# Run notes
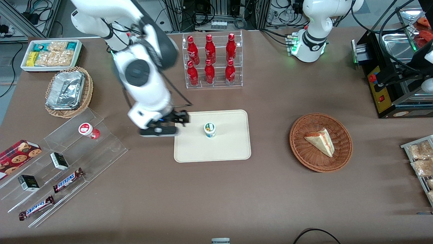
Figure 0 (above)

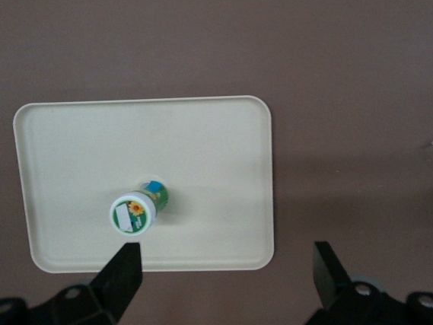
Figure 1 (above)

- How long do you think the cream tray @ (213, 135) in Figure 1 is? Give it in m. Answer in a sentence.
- That's around 0.389 metres.
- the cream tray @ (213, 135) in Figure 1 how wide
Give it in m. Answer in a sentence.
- It's about 0.272 metres across.
